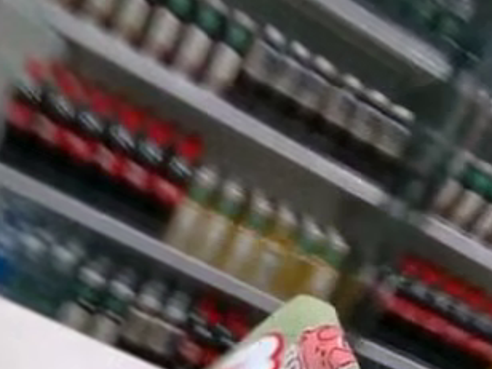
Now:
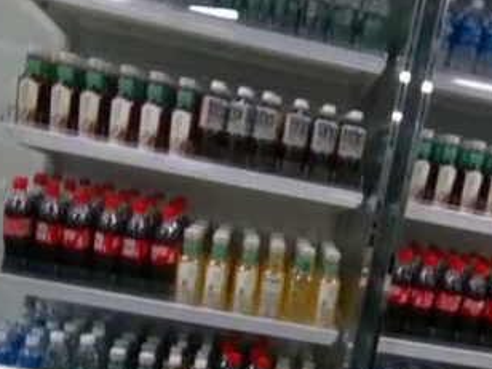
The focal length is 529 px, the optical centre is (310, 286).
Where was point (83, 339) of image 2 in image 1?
[57, 252]
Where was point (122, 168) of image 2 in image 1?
[145, 85]
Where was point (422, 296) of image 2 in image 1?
[413, 310]
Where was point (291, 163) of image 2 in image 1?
[325, 139]
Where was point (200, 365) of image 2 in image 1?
[175, 314]
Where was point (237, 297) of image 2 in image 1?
[232, 258]
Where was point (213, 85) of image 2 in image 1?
[270, 32]
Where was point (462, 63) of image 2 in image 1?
out of view
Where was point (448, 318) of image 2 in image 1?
[429, 337]
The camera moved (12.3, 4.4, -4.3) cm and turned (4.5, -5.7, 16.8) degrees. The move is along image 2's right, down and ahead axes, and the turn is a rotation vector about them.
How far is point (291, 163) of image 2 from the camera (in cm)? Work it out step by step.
In image 1: (325, 139)
Lens distortion: small
Corrected for the turn = (325, 139) rotated by (-4.5, 5.7, -16.8) degrees = (340, 176)
Parallax in x = 340 − 291 = 49 px
Pixels from centre = 340 − 310 = 30 px
Depth = (focal length × move right − pixels from centre × move ahead) ÷ parallax = (529 × 12.3 − 30 × (-4.3)) ÷ 49 = (6506.7 − (-129)) ÷ 49 = 6635.7 ÷ 49 = 135.4 cm
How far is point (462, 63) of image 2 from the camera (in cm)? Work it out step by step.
In image 1: out of view, so can't triangulate
Depth by eye ≈ 139.5 cm
